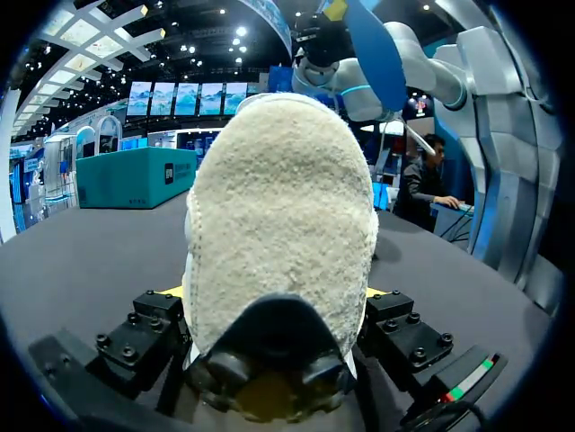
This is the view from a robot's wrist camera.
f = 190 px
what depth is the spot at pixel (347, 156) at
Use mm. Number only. 56
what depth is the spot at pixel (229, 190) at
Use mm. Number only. 53
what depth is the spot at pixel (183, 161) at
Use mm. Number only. 534
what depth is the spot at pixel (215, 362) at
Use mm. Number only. 41
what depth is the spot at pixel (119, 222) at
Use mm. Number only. 263
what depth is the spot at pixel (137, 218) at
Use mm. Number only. 296
